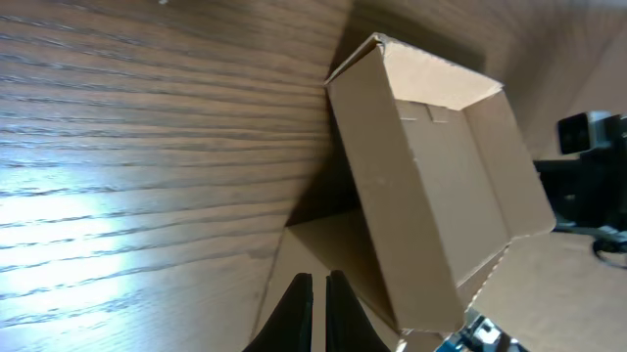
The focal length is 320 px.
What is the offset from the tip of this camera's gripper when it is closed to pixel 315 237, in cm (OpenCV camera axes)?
(0.1, 0.6, 11.3)

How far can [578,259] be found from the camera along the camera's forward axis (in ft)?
2.50

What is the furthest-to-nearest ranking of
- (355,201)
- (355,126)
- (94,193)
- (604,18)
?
(604,18) → (355,201) → (355,126) → (94,193)

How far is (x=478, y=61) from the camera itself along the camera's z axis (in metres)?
0.29

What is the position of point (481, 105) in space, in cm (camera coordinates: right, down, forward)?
(15.1, -6.5, 28.8)

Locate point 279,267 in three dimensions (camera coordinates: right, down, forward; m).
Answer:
(-0.026, 0.063, 0.222)

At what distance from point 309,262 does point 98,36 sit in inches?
5.88

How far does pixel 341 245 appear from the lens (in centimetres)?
20.5

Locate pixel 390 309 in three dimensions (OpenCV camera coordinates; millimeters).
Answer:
(36, 65, 154)

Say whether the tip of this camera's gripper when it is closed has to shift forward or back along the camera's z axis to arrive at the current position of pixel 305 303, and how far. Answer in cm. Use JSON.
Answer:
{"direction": "back", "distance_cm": 2.2}

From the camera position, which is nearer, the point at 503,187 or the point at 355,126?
the point at 355,126

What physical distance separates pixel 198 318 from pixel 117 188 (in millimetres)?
114

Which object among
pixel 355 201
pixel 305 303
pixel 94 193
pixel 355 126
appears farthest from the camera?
pixel 355 201

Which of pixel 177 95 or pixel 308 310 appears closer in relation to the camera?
pixel 308 310

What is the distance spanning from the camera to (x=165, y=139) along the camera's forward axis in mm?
134

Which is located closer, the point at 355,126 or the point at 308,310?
the point at 308,310

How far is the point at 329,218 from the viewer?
0.24 metres

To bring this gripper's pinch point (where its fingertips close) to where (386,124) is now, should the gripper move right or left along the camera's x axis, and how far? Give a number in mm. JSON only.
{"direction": "right", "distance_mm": 34}

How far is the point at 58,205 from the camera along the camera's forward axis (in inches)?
4.65

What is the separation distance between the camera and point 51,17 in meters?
0.09

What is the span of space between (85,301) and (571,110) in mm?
930

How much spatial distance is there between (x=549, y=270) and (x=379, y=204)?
0.89 metres

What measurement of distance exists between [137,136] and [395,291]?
131mm

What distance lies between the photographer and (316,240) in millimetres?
206

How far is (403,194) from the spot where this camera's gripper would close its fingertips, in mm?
69

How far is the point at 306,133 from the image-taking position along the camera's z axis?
0.19m

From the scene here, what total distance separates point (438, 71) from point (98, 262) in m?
0.22
